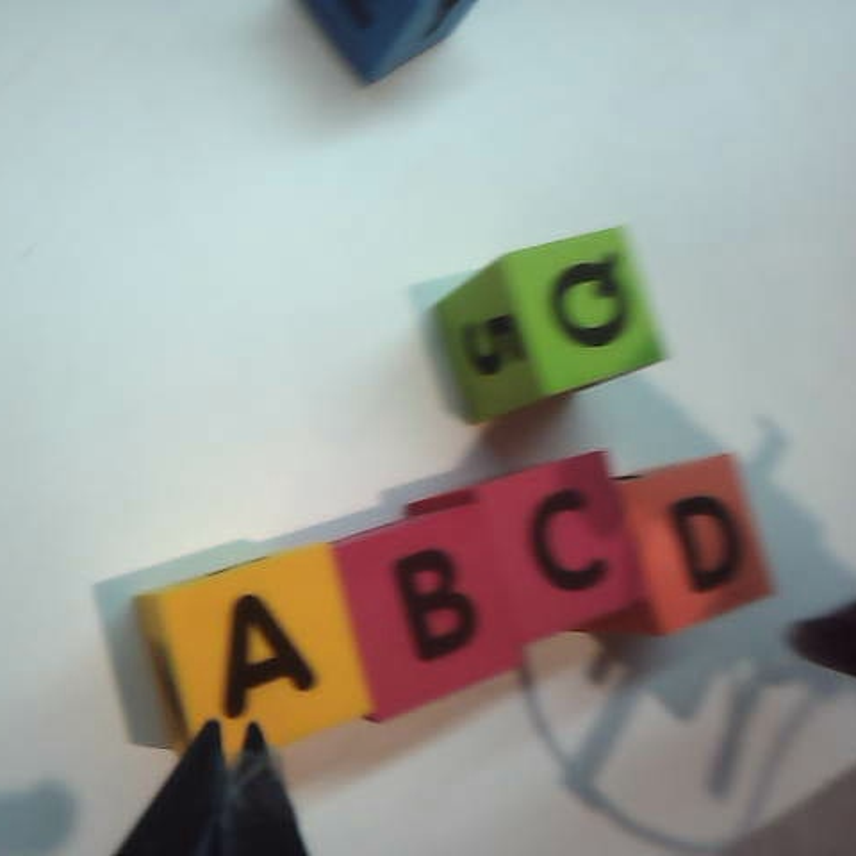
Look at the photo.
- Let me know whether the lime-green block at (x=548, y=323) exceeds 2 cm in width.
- Yes
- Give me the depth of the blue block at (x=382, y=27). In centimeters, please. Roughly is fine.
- Approximately 29 cm
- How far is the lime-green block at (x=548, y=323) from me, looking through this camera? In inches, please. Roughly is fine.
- Approximately 11 in
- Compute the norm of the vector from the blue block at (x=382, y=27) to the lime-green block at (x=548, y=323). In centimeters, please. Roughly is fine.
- Approximately 12 cm
